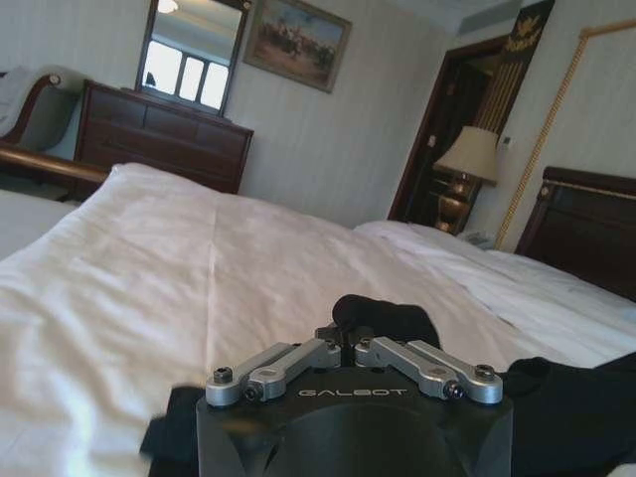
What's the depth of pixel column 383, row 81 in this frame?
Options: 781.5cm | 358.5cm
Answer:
358.5cm
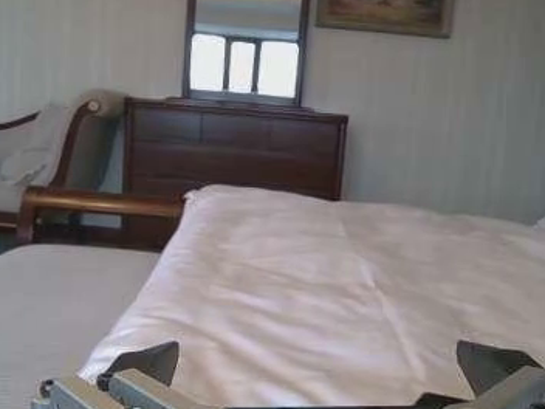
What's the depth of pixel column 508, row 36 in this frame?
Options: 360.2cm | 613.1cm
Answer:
360.2cm
